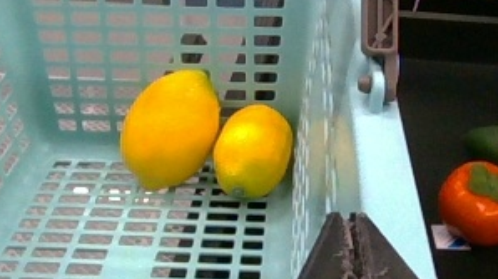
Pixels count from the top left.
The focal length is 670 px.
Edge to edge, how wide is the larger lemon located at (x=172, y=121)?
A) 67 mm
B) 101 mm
A
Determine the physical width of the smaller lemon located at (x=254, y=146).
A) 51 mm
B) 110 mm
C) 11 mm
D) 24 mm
A
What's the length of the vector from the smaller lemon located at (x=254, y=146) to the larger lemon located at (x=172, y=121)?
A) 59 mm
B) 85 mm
A
